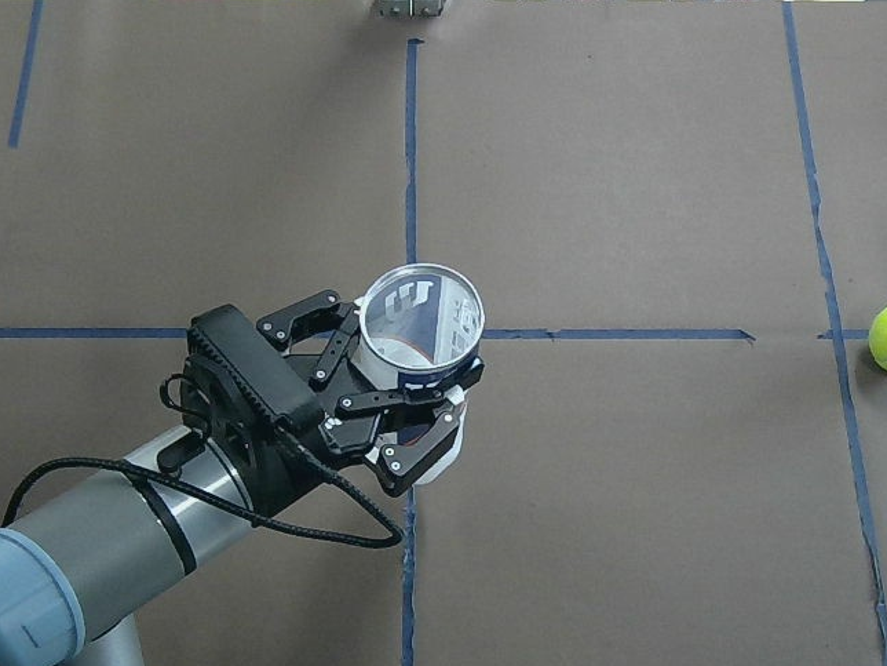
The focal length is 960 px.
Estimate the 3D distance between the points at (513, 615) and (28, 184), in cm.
63.0
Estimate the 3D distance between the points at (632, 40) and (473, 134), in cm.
21.1
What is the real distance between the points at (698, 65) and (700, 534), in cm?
51.5
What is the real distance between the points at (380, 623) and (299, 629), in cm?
6.8
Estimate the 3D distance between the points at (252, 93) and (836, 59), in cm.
61.4
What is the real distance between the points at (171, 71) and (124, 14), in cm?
9.3
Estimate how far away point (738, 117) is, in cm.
98.5
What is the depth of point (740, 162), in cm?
97.5
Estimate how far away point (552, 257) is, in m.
0.930
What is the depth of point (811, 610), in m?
0.811
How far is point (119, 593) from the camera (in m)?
0.502
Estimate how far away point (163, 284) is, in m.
0.913
